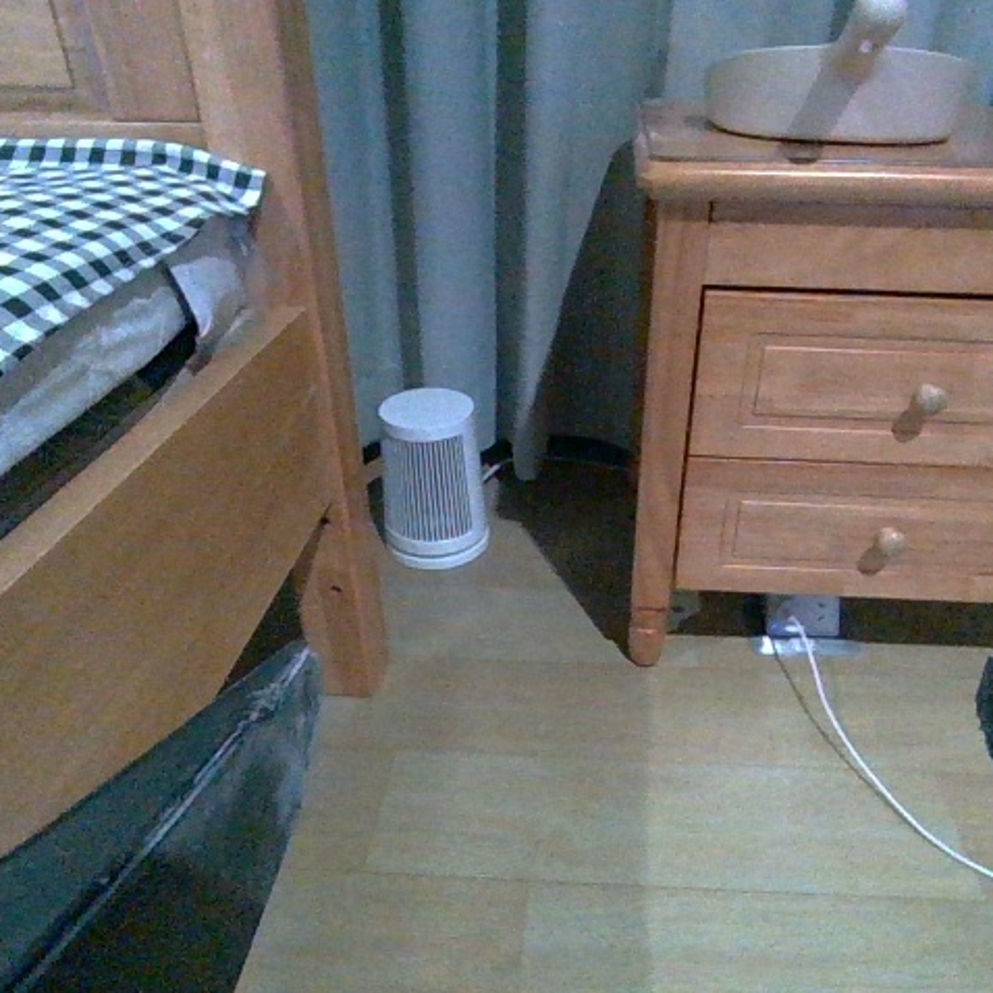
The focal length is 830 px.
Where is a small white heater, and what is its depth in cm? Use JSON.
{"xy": [431, 476], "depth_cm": 97.6}
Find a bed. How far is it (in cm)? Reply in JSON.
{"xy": [38, 244], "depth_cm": 38.1}
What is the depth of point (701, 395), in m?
0.708
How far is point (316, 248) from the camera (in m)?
0.612
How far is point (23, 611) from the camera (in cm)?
30.8
